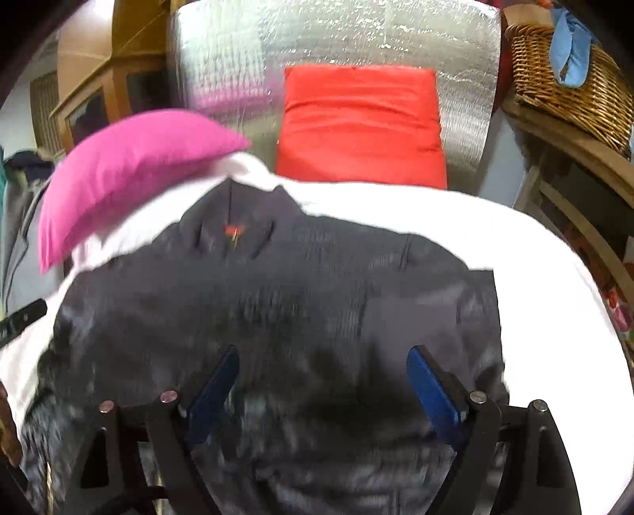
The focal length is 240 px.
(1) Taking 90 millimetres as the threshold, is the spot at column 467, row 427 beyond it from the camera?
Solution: No
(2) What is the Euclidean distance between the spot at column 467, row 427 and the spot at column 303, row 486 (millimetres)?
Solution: 104 millimetres
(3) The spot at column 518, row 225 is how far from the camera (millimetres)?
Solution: 337 millimetres
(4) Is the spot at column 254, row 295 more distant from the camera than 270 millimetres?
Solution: No
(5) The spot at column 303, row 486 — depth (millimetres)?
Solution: 104 millimetres
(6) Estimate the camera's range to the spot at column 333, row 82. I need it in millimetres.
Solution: 446 millimetres
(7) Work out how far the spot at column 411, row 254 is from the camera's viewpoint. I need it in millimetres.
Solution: 229 millimetres
